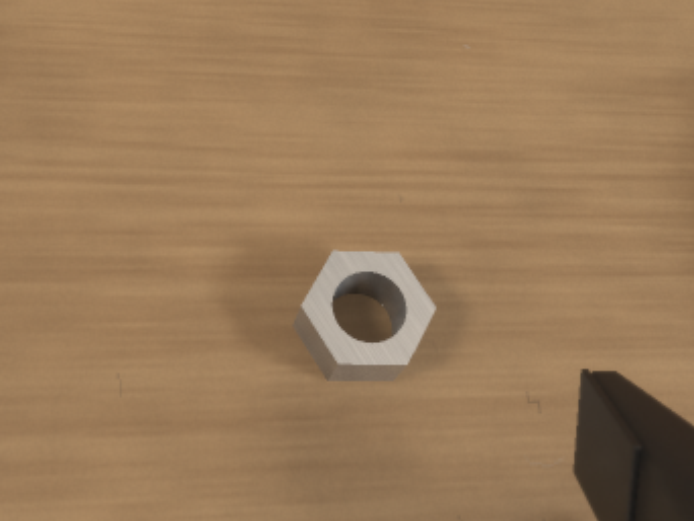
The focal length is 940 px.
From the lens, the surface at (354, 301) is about 21.5 cm away.
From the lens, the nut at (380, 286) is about 20.9 cm away.
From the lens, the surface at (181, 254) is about 21.1 cm away.
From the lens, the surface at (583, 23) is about 25.9 cm away.
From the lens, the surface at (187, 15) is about 23.6 cm away.
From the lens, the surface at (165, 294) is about 20.7 cm away.
